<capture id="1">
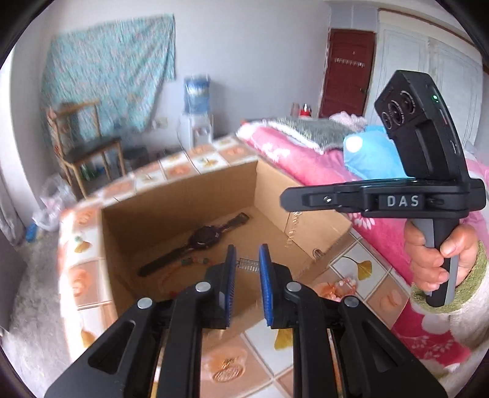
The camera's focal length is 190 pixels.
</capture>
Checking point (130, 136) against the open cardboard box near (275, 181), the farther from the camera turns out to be point (130, 136).
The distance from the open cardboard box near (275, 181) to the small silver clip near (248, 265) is 233mm.
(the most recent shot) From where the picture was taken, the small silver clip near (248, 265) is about 137mm away.
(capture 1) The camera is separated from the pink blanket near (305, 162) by 553mm.
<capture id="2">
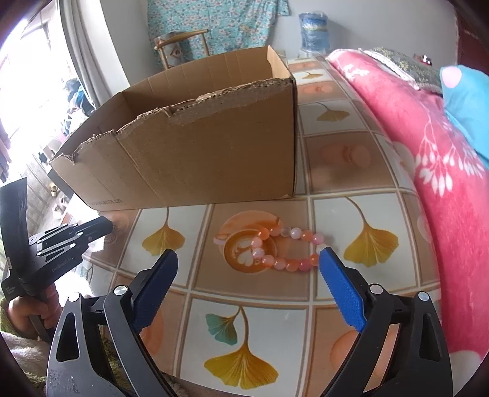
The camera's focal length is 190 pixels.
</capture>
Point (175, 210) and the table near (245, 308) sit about 124mm from each other.
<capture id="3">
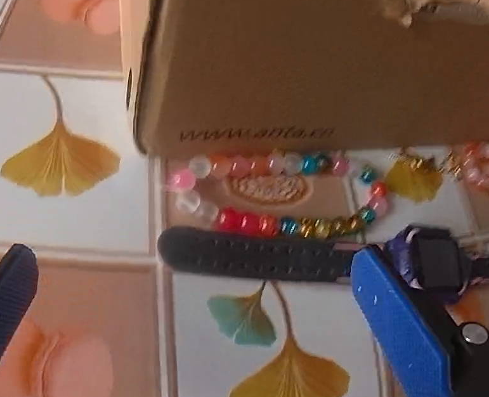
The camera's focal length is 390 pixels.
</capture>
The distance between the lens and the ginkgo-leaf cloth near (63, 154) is 158mm.
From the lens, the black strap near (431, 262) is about 177mm away.
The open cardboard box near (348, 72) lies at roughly 140mm from the camera.
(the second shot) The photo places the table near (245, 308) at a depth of 124mm.
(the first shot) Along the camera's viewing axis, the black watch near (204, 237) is 324mm out.
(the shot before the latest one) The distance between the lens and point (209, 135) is 121mm.
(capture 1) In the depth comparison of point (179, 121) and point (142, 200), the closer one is point (142, 200).
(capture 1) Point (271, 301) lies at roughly 76mm from the camera.
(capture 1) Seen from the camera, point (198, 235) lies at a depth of 326mm.
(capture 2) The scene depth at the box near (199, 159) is 138mm.
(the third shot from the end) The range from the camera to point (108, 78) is 994mm.
